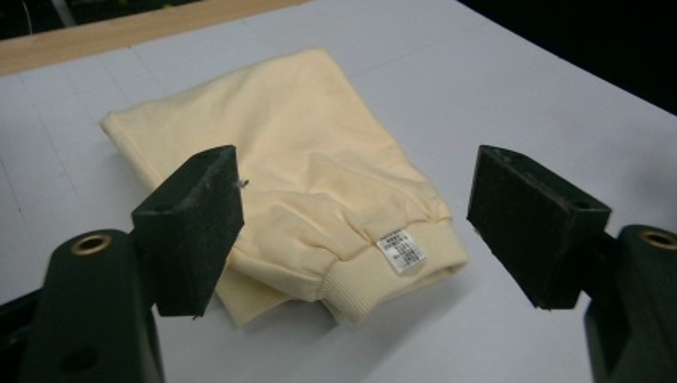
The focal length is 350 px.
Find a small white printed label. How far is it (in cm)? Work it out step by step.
Pixel: (403, 249)
Edges: (390, 234), (416, 270)
Span in the image = sqrt((416 - 390)^2 + (270 - 234)^2) = 44 px
Actual span ≈ 2.3 cm
Depth = focal length * actual span / span in the image = 350 * 2.3 / 44 = 18.3 cm
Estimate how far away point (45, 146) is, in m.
0.246
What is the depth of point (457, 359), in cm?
18.7
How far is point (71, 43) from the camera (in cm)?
35.1
